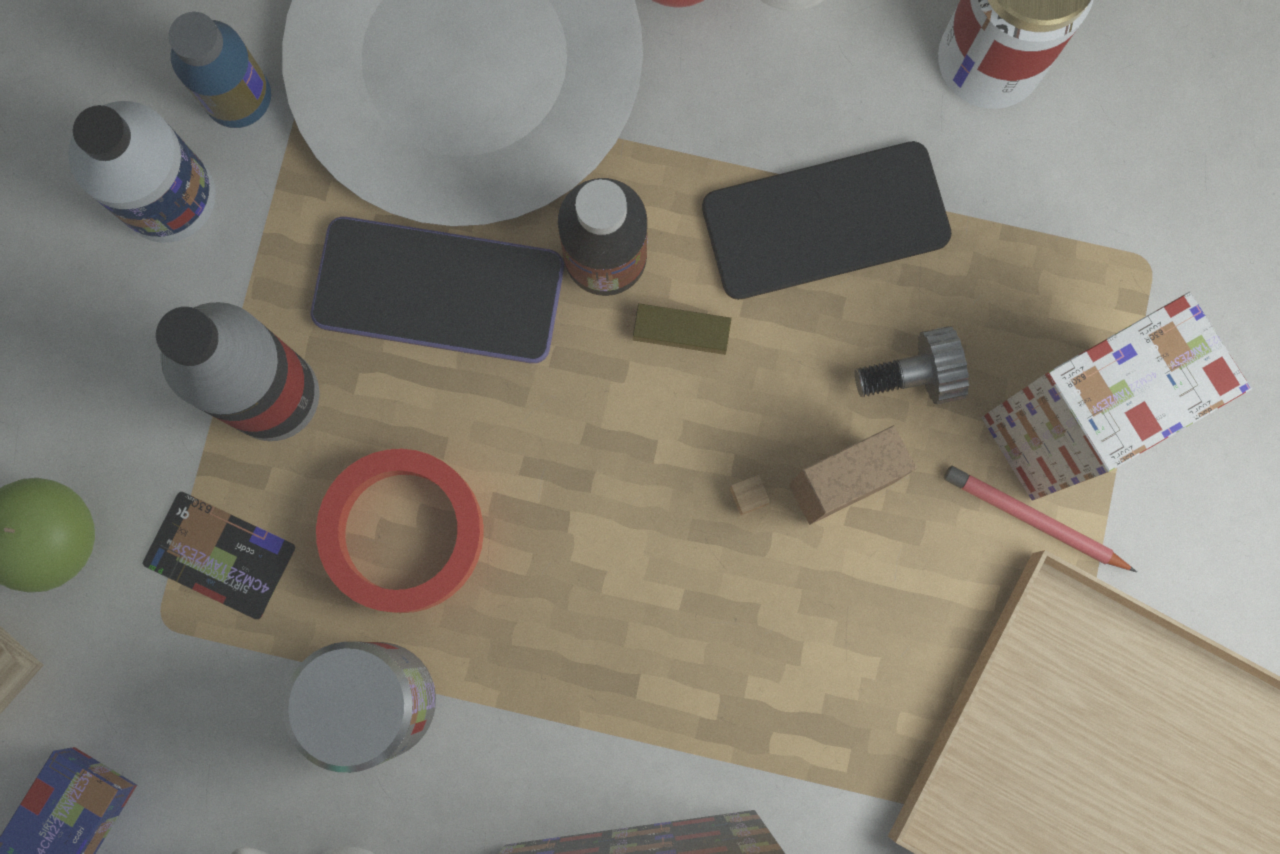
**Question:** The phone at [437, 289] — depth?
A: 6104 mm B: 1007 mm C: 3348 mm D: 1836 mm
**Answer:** B

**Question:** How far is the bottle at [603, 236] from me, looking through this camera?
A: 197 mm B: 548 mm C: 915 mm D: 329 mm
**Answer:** C

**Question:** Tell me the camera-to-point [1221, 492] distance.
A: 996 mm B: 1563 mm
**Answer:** A

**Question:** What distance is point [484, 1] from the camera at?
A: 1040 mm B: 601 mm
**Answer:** A

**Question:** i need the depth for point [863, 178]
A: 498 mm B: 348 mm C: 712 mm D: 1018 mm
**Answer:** D

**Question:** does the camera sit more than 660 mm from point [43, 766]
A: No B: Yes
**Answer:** B

